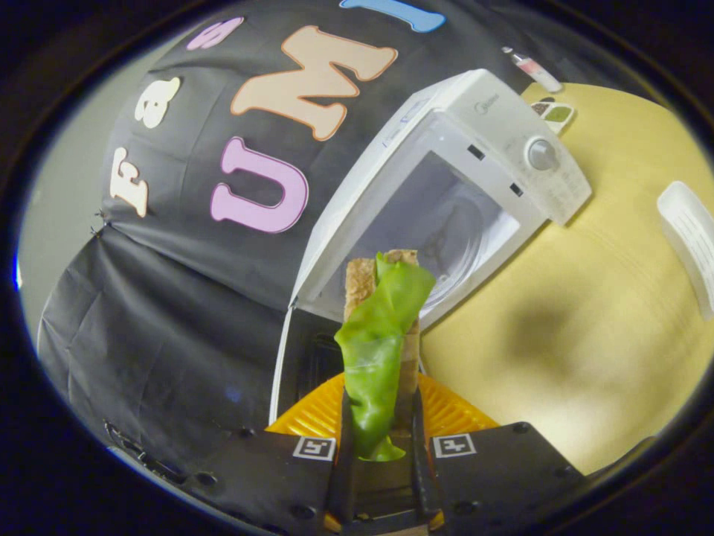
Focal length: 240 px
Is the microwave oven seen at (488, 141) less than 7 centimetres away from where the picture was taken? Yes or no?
No.

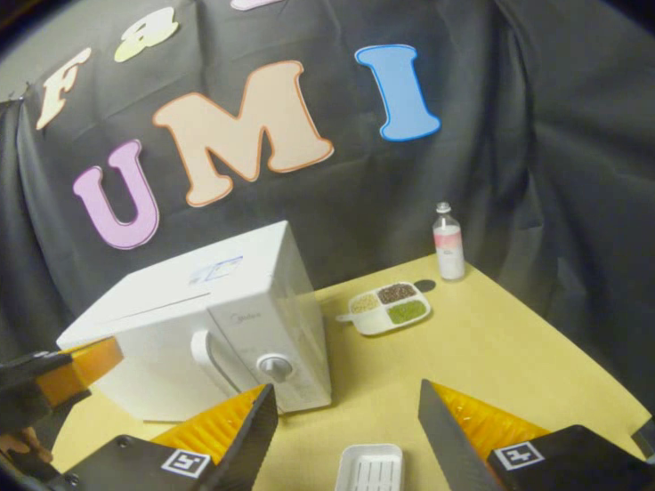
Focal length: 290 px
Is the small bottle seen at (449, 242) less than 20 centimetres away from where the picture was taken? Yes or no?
No.

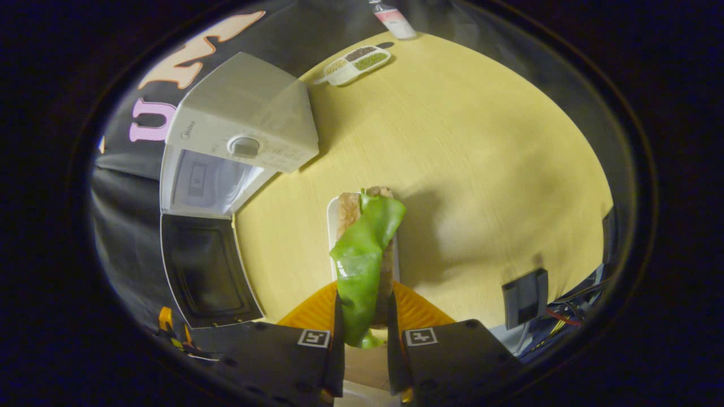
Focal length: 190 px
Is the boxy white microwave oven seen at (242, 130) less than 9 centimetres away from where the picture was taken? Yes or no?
No.

